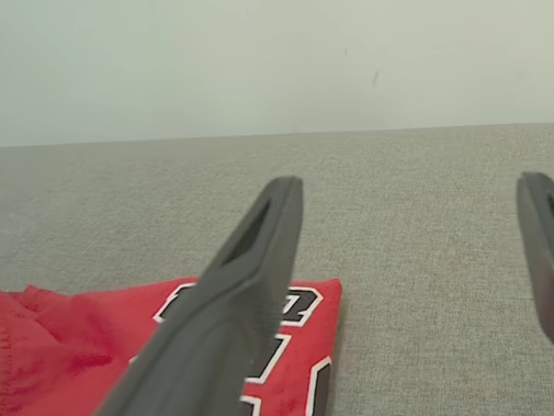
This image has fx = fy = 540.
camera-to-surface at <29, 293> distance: 0.312 m
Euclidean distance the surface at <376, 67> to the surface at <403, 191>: 0.336 m
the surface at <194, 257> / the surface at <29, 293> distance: 0.088 m
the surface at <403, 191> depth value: 0.374 m
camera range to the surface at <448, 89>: 0.644 m
